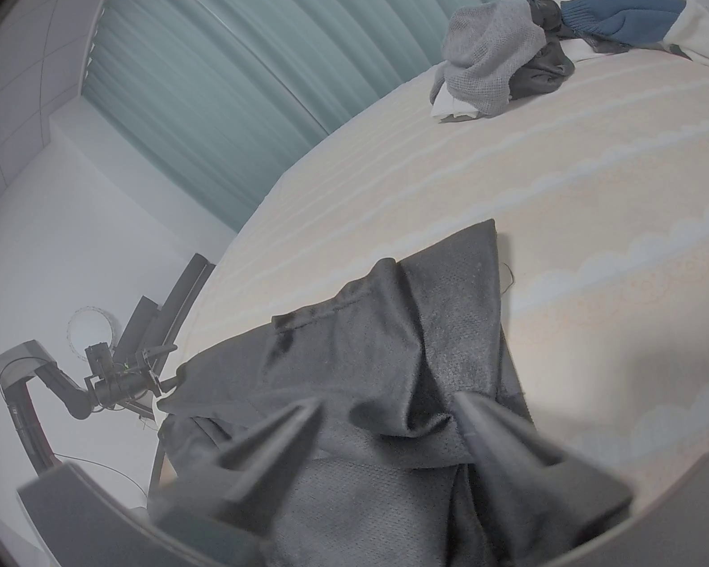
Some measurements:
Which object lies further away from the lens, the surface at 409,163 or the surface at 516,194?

The surface at 409,163.

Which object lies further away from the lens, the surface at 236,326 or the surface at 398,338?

The surface at 236,326.

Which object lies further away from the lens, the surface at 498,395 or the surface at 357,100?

The surface at 357,100.

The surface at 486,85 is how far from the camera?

Approx. 177mm.

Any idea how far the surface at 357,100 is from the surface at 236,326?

Approx. 1525mm.

